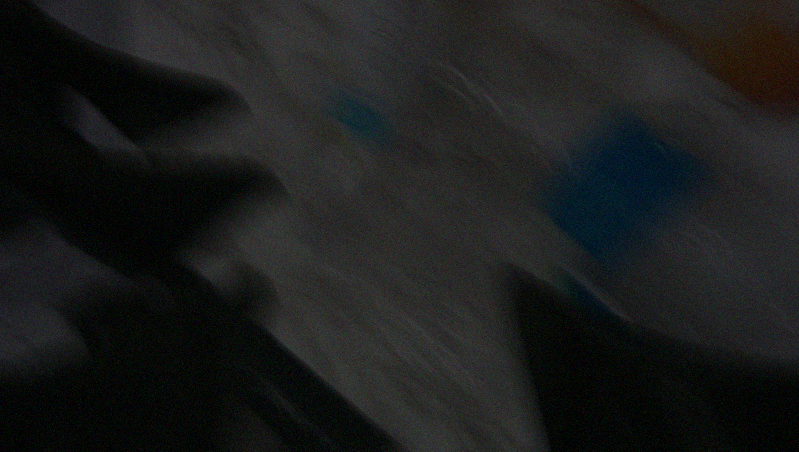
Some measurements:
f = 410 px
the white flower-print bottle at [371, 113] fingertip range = 137 millimetres
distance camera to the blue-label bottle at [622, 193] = 161 millimetres
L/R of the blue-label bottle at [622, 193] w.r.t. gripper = right
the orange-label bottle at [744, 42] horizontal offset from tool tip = right by 124 millimetres
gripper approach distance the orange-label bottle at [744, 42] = 53 millimetres
